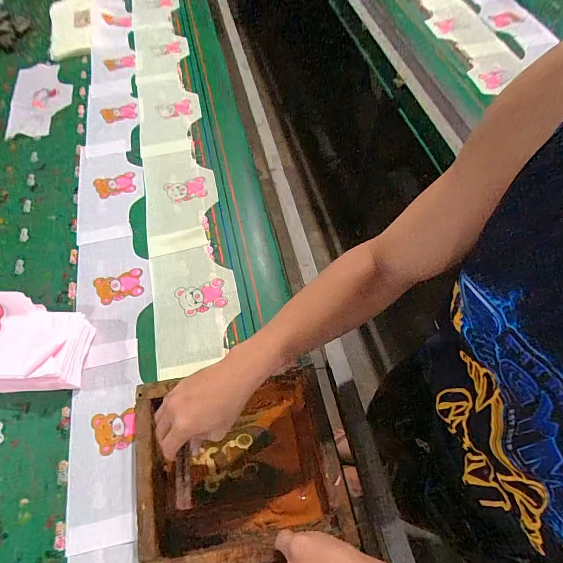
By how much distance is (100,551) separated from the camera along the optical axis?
17.45 inches

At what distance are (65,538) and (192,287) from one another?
1.309 ft

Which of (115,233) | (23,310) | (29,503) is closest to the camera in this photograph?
(29,503)

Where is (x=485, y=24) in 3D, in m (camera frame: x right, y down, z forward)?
(0.577, -0.725, 1.063)

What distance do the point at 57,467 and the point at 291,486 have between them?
0.34 m

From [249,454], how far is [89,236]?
1.653 ft

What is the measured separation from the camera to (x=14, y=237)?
2.246 feet

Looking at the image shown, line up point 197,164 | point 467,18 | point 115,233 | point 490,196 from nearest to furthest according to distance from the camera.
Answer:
point 490,196
point 115,233
point 197,164
point 467,18

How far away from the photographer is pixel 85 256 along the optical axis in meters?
0.67

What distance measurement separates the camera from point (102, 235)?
0.69m

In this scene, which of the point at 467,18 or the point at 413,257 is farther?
the point at 467,18

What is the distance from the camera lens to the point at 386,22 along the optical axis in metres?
1.04

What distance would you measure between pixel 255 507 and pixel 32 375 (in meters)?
0.38

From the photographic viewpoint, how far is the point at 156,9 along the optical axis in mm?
1092

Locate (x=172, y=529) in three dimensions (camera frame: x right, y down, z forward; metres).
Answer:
(-0.141, 0.323, 0.445)

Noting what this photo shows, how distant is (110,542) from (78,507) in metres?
0.07

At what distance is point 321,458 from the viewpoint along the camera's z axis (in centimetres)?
46.9

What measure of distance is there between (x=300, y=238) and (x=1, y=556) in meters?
0.66

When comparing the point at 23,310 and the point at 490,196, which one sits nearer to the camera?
the point at 490,196

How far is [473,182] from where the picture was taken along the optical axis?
0.995ft

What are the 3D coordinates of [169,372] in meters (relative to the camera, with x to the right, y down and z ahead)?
(-0.179, 0.145, 0.559)

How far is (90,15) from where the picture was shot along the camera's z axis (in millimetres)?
1079

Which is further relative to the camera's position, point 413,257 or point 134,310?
point 134,310
